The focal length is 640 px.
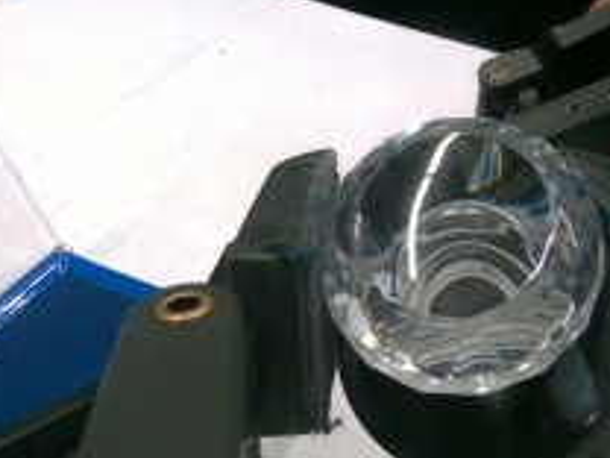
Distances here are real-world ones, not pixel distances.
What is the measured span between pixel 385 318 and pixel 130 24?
1.402 feet

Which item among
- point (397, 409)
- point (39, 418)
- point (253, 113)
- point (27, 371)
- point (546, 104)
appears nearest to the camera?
point (39, 418)

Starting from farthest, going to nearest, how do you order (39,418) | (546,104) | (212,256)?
1. (212,256)
2. (546,104)
3. (39,418)

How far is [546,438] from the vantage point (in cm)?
10.9

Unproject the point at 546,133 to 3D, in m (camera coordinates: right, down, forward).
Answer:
(0.058, -0.023, 0.145)

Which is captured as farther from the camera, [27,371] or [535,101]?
[27,371]

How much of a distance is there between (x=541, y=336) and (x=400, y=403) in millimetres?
31

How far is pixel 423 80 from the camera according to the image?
17.48 inches

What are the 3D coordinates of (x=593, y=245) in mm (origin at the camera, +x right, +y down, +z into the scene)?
(41, 2, 85)

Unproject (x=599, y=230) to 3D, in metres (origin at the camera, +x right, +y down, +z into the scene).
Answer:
(0.042, 0.000, 0.086)

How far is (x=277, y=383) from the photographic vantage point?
8.6cm

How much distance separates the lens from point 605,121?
144 mm

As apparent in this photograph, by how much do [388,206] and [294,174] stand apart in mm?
18

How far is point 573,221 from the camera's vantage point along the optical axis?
8.6 centimetres

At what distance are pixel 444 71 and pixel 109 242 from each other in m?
0.273

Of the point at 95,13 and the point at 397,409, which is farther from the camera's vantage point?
the point at 95,13

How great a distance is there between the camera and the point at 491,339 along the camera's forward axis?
0.083m

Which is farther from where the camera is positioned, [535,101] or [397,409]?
[535,101]

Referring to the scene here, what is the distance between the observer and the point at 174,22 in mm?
475

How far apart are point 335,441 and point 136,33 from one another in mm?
333

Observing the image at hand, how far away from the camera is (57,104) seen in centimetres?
38.0

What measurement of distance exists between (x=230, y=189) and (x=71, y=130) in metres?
0.095

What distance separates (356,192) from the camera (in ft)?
0.315
